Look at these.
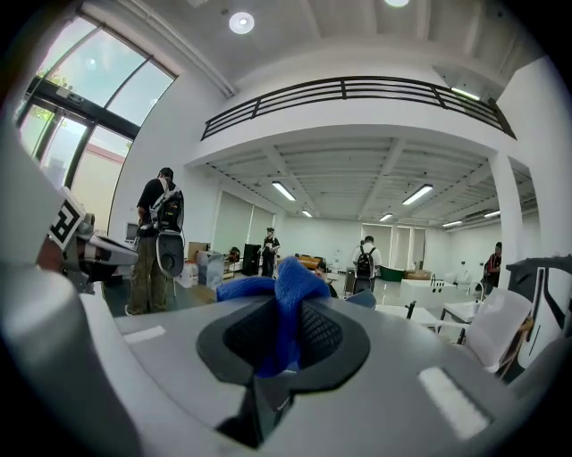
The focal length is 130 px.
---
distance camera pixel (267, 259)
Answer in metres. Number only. 3.92
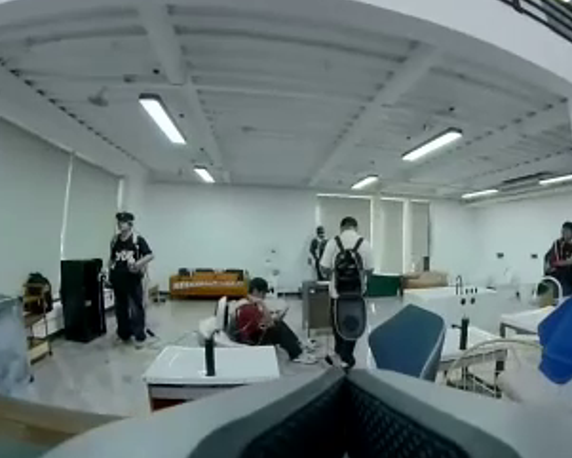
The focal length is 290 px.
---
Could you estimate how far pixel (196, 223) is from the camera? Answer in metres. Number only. 5.31
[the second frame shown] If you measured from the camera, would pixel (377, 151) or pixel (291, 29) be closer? pixel (291, 29)
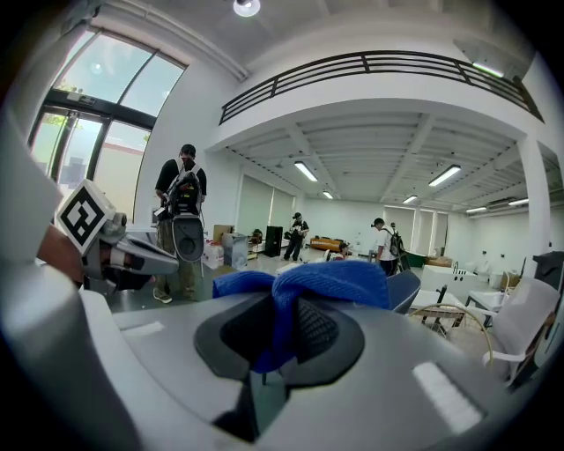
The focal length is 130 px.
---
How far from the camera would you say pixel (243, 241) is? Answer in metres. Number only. 3.14
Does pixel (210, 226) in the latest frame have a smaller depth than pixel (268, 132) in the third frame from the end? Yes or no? no
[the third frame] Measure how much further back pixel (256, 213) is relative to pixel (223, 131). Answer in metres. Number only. 2.27
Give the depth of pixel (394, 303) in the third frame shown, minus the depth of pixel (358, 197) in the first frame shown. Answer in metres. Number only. -3.13
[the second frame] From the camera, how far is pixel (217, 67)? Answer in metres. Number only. 2.38
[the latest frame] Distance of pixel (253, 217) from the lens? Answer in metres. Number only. 4.25
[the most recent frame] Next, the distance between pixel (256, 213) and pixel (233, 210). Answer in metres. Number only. 1.03
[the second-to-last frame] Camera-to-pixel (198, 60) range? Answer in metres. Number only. 2.27
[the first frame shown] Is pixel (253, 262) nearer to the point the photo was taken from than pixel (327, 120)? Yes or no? no
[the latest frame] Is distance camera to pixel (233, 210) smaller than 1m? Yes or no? no
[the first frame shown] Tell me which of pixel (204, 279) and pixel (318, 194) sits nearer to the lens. pixel (204, 279)
